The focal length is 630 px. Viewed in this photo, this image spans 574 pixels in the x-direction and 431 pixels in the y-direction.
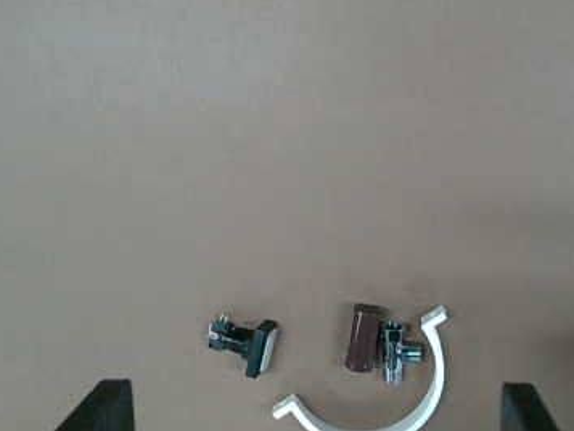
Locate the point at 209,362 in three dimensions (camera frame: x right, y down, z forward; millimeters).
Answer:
(-76, 148, 653)

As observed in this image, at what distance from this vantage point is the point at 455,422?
628mm

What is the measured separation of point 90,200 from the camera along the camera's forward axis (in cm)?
64.3

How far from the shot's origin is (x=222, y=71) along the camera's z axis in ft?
1.99

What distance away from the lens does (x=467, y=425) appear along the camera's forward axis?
62.7 cm

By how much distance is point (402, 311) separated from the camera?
0.62m

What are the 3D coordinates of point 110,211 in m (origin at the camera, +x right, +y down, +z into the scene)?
(-0.174, -0.005, 0.642)

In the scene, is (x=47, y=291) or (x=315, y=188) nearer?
(x=315, y=188)

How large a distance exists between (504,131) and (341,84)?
16.2cm

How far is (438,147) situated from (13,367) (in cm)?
48.8

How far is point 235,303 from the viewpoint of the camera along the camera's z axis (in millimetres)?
640

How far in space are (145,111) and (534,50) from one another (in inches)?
14.94

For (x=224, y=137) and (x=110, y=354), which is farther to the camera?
(x=110, y=354)

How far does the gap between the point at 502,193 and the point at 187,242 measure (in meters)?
0.31

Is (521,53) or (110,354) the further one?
(110,354)

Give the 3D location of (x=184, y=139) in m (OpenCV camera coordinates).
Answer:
(-0.099, -0.075, 0.621)

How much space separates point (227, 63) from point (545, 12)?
30.7 cm

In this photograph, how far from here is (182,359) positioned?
657 mm

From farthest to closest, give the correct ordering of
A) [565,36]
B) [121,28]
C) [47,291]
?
[47,291] → [121,28] → [565,36]

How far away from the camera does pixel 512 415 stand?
136 mm

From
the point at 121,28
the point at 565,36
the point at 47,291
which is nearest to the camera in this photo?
the point at 565,36

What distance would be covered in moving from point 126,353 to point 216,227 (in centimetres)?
16.2

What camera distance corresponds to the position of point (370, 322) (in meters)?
0.60
